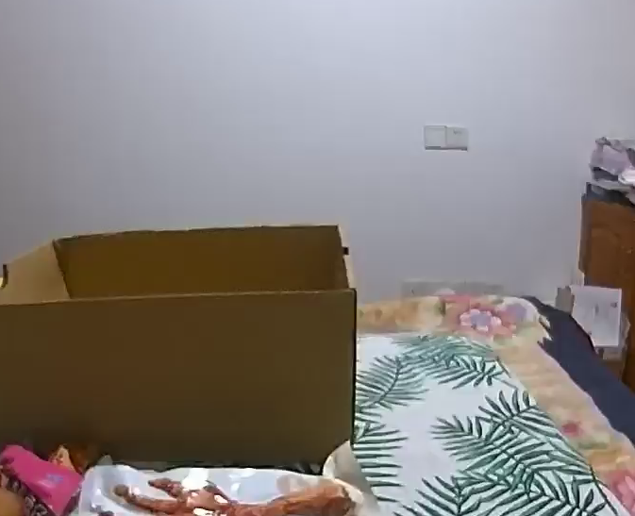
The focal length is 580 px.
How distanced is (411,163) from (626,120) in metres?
0.97

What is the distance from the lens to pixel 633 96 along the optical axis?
213.2 centimetres

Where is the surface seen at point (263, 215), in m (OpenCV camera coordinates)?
(-0.203, -0.164, 2.225)

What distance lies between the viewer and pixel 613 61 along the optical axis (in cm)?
210.1

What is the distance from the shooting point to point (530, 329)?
1.38 metres

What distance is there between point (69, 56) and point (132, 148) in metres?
0.47

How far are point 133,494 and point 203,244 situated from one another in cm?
31.9

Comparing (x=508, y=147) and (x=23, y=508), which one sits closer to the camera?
(x=23, y=508)

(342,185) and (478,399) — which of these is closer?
(478,399)

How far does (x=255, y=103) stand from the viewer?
2.12 metres

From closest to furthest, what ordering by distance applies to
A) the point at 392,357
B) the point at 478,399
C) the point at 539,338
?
the point at 478,399
the point at 392,357
the point at 539,338

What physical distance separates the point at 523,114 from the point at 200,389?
2.11 meters

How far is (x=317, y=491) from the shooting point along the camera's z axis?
0.29 meters

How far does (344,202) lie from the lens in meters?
2.22

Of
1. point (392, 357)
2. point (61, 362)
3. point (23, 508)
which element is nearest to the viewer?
point (23, 508)

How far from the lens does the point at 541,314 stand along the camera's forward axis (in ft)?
4.79

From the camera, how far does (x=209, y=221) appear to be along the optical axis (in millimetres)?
2219

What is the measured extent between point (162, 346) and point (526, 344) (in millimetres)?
1114

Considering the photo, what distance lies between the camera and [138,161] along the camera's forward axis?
2153 millimetres

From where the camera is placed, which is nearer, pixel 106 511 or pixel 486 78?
pixel 106 511

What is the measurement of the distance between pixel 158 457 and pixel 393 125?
6.367 feet

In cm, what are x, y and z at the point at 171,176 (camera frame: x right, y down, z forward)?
(-54.9, -32.2, 217.1)

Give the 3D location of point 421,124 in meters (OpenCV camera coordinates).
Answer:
(0.398, -0.514, 2.163)
